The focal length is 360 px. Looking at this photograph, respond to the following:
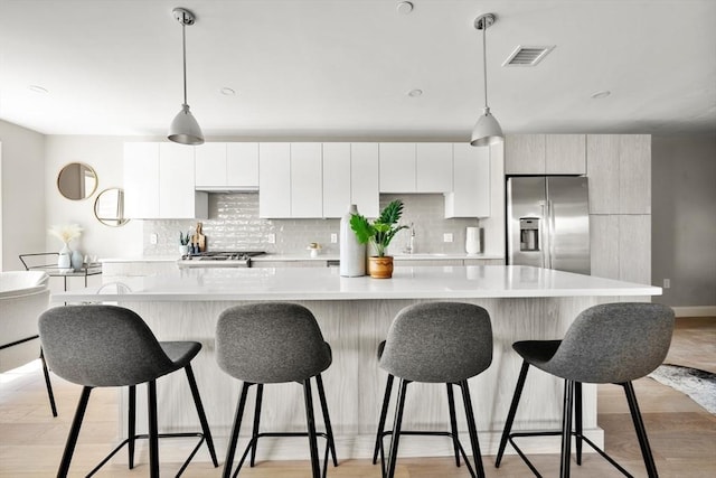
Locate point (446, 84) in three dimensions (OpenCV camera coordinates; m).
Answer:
(0.75, -1.30, 3.08)

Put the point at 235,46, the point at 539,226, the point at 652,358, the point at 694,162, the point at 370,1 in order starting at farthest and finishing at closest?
1. the point at 694,162
2. the point at 539,226
3. the point at 235,46
4. the point at 370,1
5. the point at 652,358

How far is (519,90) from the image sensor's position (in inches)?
126

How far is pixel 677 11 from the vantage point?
2104mm

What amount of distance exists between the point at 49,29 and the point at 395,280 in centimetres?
257

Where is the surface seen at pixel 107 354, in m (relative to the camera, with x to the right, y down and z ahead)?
(-0.88, 0.41, 1.29)

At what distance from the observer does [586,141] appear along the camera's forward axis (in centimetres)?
399

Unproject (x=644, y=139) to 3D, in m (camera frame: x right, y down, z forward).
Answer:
(3.17, -1.10, 4.02)

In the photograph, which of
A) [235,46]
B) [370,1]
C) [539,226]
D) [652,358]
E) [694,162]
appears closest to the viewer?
[652,358]

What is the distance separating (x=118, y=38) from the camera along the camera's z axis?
2322 millimetres

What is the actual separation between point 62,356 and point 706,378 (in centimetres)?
408

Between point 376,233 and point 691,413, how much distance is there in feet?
7.76

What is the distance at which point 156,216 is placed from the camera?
4.14 m

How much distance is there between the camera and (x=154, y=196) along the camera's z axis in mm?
4133

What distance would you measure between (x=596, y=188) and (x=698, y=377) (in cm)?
201

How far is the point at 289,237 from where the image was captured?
4.60m

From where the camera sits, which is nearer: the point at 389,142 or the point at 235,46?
the point at 235,46

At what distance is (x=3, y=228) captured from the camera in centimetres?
396

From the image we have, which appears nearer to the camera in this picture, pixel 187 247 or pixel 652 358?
pixel 652 358

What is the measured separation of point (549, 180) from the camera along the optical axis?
3.90 m

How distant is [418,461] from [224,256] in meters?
2.96

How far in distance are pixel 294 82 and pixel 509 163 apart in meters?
2.42
